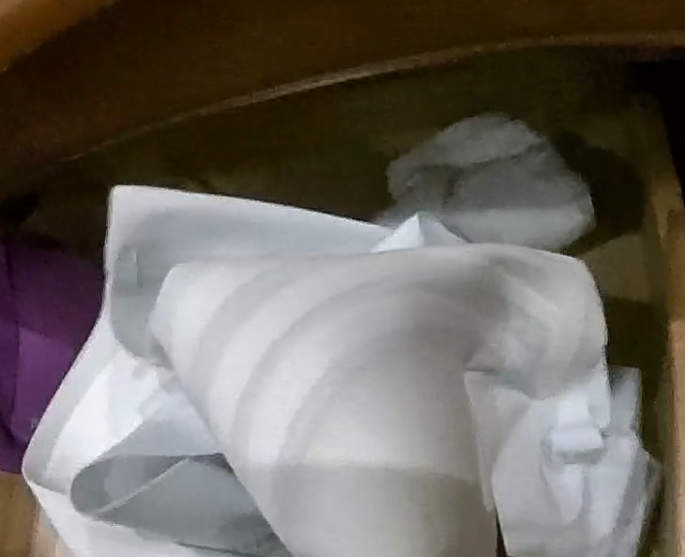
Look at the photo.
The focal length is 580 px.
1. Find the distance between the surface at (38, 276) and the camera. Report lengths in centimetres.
26.6 cm.
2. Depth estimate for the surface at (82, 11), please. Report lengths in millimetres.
97 mm.
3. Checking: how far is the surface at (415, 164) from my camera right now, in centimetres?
26.3 cm.
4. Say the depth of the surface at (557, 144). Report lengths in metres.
0.271 m.
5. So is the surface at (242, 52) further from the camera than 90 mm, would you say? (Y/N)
Y.
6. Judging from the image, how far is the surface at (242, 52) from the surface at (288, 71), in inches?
0.5 in.
